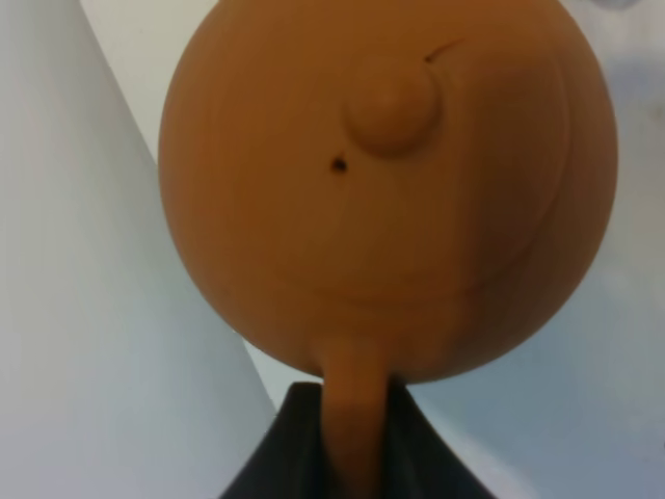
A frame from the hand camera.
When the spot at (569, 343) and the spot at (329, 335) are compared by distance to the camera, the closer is the spot at (329, 335).
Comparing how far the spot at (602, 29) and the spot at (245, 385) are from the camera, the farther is the spot at (245, 385).
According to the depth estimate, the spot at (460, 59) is 0.091 m from the camera.
